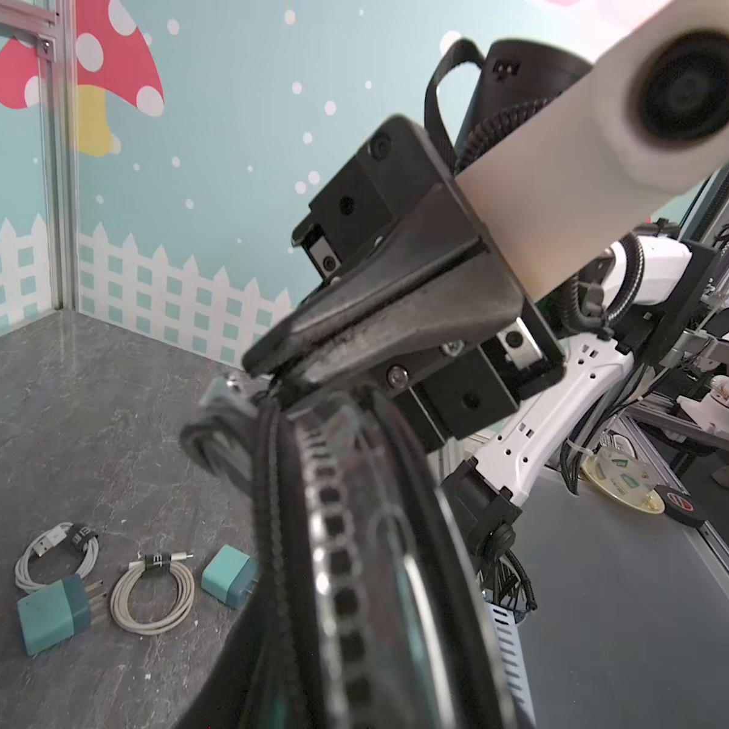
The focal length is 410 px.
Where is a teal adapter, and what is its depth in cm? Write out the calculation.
Position in the image: (61, 609)
Edges: (48, 584), (73, 635)
Apparent size = sqrt((73 - 48)^2 + (635 - 584)^2) = 57 px
True size: about 4.6 cm
Distance = focal length * true size / apparent size = 410 * 4.6 / 57 = 33.1 cm
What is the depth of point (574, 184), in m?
0.11
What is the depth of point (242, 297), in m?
0.76
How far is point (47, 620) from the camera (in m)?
0.34
